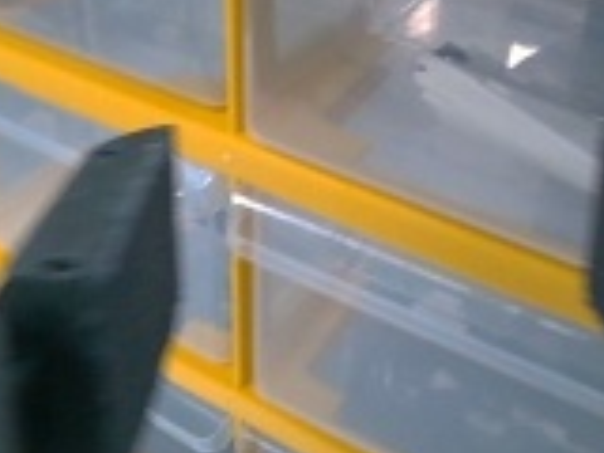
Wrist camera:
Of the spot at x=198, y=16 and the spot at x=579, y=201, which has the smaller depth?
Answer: The spot at x=579, y=201.
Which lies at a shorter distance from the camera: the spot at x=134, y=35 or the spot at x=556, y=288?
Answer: The spot at x=556, y=288.
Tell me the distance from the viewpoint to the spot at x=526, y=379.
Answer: 17.8 cm.
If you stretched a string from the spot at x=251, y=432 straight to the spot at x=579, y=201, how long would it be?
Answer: 14.6 cm.
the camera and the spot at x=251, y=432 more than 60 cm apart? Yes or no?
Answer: No.
